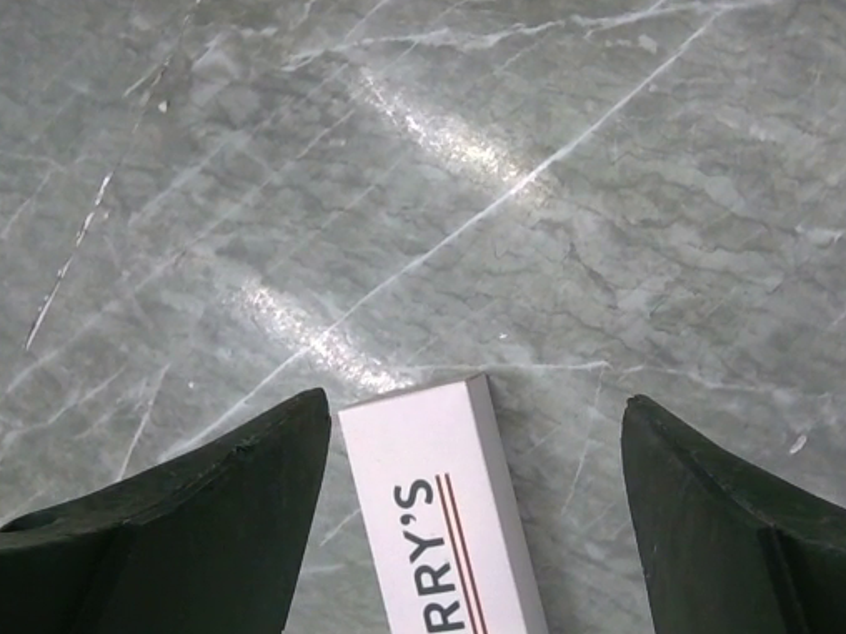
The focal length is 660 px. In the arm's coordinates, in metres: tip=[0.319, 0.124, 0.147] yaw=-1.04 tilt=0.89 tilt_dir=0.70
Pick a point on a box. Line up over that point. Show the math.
Box: pixel (442, 521)
Where the gripper would land: (551, 367)
Error right in the picture ≈ -0.040 m
Error up in the picture ≈ -0.060 m
Picture right, in the arm's axes = (cos(yaw), sin(yaw)) = (cos(-1.04), sin(-1.04)) = (0.506, -0.862)
Picture up, in the arm's axes = (-sin(yaw), cos(yaw)) = (0.862, 0.506)
Move = error right × picture right + error up × picture up = -0.040 × (0.506, -0.862) + (-0.060) × (0.862, 0.506) = (-0.072, 0.004) m
New position = tip + move = (0.319, 0.124) + (-0.072, 0.004) = (0.247, 0.128) m
Distance to move = √((-0.072)² + 0.004²) = 0.072 m
Lined up to begin with (within 0.02 m)? 0.072 ≥ 0.02, so no
